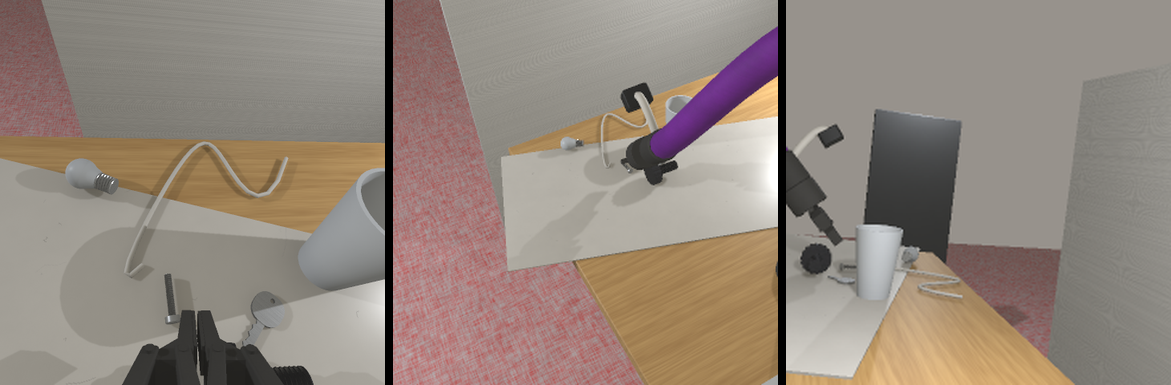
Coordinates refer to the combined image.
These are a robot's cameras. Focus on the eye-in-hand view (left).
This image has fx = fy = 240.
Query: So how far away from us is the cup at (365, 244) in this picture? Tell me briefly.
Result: In camera coordinates, the cup at (365, 244) has a depth of 15.1 cm.
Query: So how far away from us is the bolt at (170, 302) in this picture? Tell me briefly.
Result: In camera coordinates, the bolt at (170, 302) has a depth of 18.7 cm.
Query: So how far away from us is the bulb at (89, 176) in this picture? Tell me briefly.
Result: In camera coordinates, the bulb at (89, 176) has a depth of 22.6 cm.
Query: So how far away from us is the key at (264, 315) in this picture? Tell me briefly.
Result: In camera coordinates, the key at (264, 315) has a depth of 19.4 cm.
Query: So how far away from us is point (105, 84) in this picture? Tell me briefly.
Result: In camera coordinates, point (105, 84) has a depth of 56.9 cm.
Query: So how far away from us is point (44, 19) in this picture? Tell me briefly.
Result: In camera coordinates, point (44, 19) has a depth of 211.1 cm.
